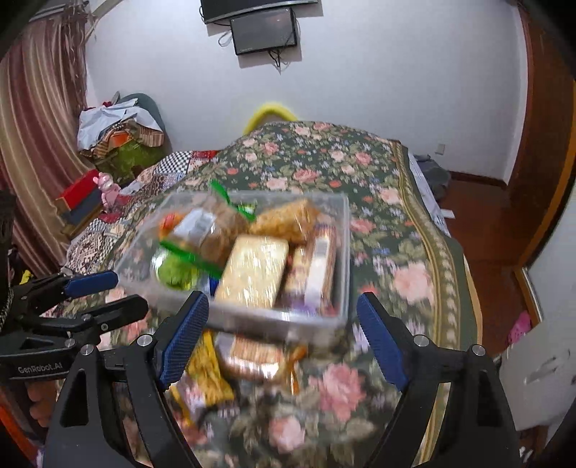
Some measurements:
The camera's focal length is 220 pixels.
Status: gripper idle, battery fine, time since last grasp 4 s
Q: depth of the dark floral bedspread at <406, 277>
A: approximately 22.8 cm
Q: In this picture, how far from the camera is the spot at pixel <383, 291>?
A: approximately 22.3 cm
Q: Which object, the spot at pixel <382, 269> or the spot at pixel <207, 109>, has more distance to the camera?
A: the spot at pixel <207, 109>
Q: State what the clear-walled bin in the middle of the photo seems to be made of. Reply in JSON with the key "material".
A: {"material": "plastic"}
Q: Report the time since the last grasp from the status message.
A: 4 s
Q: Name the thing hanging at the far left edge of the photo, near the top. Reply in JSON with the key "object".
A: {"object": "curtain"}
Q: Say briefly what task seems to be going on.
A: sorting packaged items with a bin
